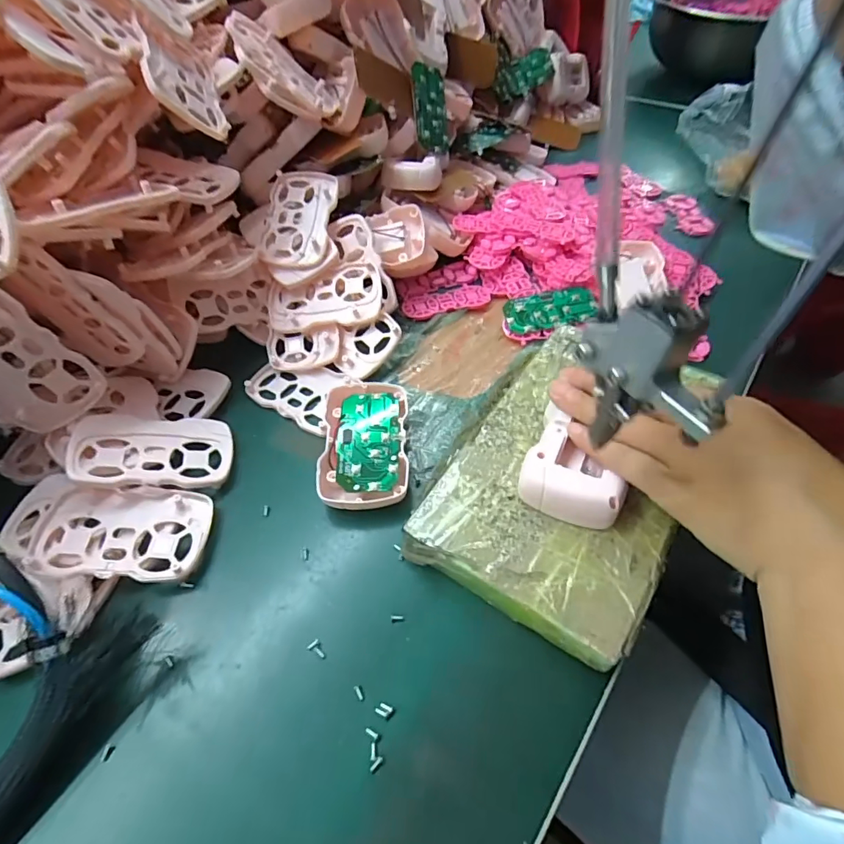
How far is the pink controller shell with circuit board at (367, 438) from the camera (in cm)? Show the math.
Edge pixels: (361, 383), (361, 510)
True span ≈ 8.3 cm
Apparent span = 510 − 383 = 127 px
Focal length ≈ 470 px
Depth = focal length × true span ÷ apparent span = 470 × 8.3 ÷ 127 = 30.7 cm
